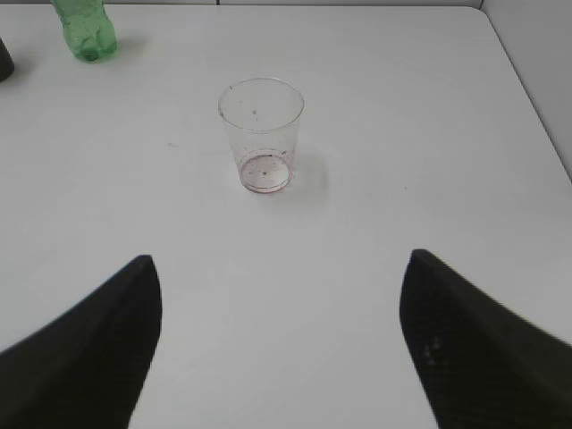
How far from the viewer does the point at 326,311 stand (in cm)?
35.1

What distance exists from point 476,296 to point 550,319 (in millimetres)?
309

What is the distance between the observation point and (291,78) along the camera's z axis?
21.14 inches

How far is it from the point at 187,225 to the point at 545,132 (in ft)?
1.275

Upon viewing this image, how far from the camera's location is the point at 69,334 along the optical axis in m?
0.079

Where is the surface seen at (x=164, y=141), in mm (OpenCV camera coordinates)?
(-132, -61, 472)

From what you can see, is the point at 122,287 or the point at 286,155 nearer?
the point at 122,287

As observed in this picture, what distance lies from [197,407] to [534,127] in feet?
1.427

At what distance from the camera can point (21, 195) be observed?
0.427 m

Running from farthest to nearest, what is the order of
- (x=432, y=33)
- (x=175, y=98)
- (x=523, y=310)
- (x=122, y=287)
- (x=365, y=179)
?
1. (x=432, y=33)
2. (x=175, y=98)
3. (x=365, y=179)
4. (x=523, y=310)
5. (x=122, y=287)

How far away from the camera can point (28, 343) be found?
0.252 ft

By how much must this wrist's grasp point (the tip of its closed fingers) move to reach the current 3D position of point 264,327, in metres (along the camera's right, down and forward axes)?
(-0.017, 0.076, 0.222)

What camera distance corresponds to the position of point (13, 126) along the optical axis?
487 millimetres

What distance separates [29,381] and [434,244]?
1.197ft

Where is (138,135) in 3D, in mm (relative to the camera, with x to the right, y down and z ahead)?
(-163, -68, 478)

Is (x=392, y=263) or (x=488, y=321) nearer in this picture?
(x=488, y=321)

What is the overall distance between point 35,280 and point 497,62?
1.840ft

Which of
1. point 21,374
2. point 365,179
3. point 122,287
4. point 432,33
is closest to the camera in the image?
point 21,374

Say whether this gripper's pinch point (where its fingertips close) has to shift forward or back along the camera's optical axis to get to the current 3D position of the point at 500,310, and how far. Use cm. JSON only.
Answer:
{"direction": "back", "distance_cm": 3.1}

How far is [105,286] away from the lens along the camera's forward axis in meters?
0.098

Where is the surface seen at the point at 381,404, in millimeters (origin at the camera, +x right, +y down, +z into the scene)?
(65, 144, 309)

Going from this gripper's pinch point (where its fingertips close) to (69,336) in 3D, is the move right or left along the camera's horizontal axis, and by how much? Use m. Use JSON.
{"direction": "left", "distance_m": 0.038}

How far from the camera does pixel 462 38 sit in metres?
0.585

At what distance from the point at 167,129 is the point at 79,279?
188 millimetres

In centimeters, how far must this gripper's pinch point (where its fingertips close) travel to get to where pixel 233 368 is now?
23.0

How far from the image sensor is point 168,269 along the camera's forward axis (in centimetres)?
37.6
